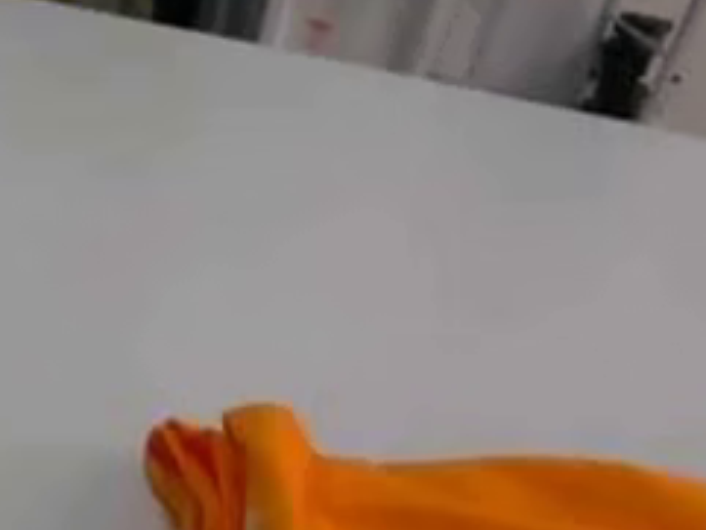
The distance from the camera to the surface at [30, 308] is twenty-nine centimetres.
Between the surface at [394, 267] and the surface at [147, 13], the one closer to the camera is the surface at [394, 267].
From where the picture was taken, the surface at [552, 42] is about two hundred thirteen centimetres away.
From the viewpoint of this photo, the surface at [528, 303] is thirty-nine centimetres away.
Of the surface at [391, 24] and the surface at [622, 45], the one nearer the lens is the surface at [391, 24].
